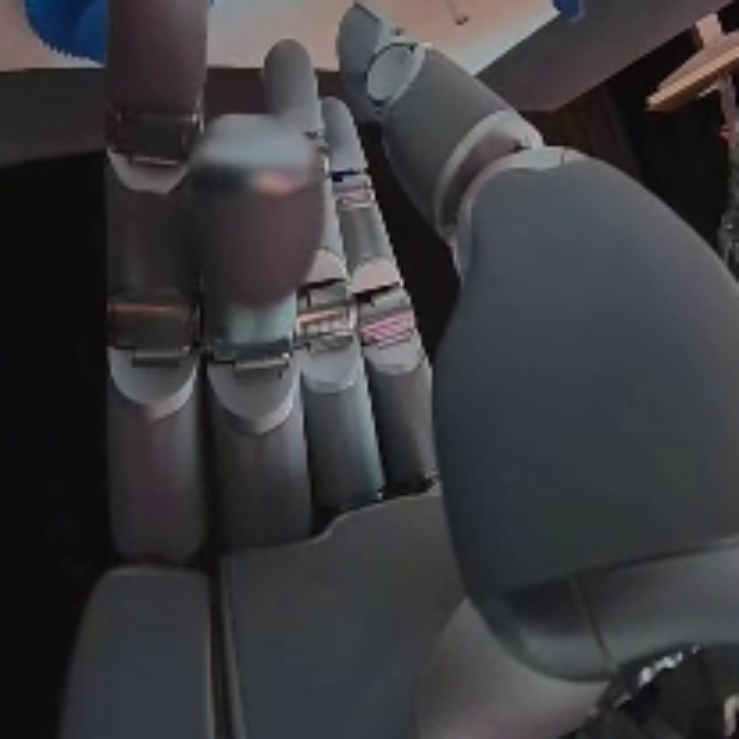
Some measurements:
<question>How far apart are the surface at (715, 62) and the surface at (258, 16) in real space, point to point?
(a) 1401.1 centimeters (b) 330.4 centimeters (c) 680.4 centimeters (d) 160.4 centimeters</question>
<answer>d</answer>
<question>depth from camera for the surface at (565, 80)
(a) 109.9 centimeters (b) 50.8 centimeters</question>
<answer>b</answer>
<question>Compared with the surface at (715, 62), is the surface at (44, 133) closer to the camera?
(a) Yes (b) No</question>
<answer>a</answer>
